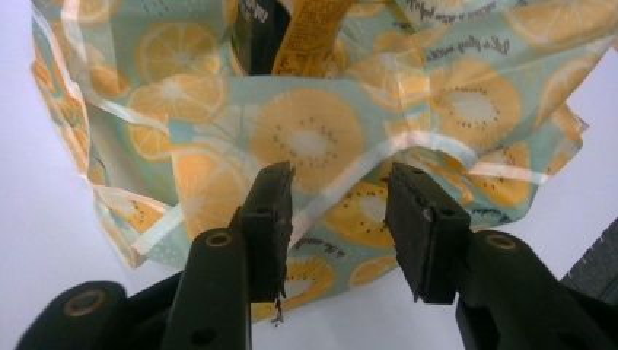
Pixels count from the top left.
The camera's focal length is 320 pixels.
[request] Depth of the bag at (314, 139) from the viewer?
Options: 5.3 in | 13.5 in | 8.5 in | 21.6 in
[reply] 5.3 in
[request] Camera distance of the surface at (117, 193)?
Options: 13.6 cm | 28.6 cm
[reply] 13.6 cm
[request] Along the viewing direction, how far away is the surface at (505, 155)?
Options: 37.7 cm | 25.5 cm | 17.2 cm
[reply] 17.2 cm
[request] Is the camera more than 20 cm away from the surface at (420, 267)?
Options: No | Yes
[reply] No
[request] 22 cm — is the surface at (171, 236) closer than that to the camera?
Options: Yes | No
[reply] Yes
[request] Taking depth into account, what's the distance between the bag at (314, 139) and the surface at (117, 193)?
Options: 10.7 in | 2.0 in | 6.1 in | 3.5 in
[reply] 3.5 in
